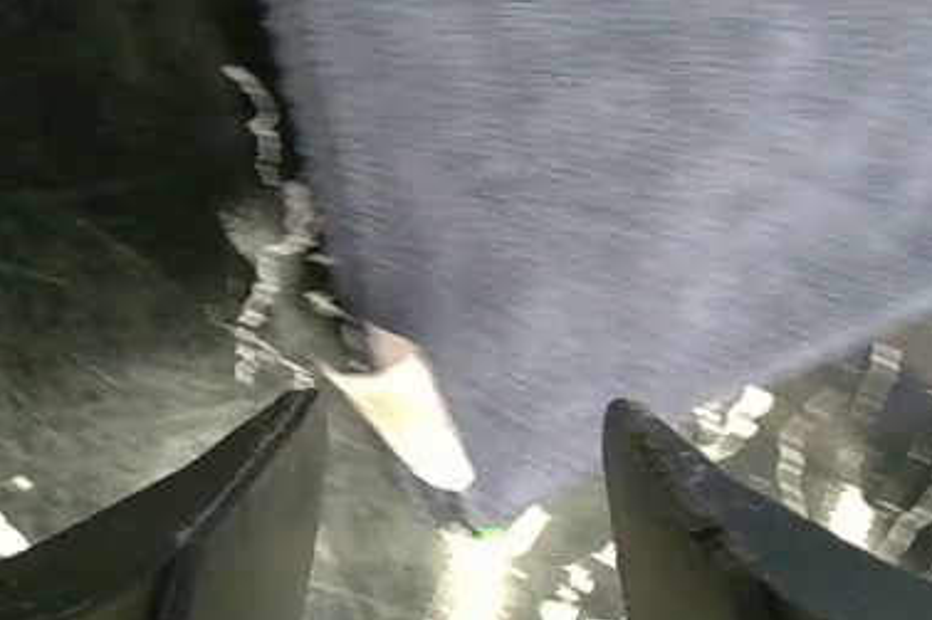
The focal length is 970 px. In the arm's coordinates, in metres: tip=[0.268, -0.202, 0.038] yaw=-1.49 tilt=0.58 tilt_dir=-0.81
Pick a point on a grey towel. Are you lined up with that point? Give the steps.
Grey towel: at (710, 28)
Going straight down, the gripper lands at: (389, 336)
Error right in the image ≈ 0.062 m
Error up in the image ≈ 0.048 m
Image right, in the arm's axes = (cos(yaw), sin(yaw)) = (cos(-1.49), sin(-1.49)) = (0.081, -0.997)
Image up, in the arm's axes = (-sin(yaw), cos(yaw)) = (0.997, 0.081)
Move = error right × image right + error up × image up = 0.062 × (0.081, -0.997) + 0.048 × (0.997, 0.081) = (0.053, -0.058) m
Goal = tip + move = (0.268, -0.202) + (0.053, -0.058) = (0.321, -0.260) m
Distance to move = √(0.053² + (-0.058)²) = 0.079 m
Lined up (within 0.02 m)? 0.079 ≥ 0.02, so no
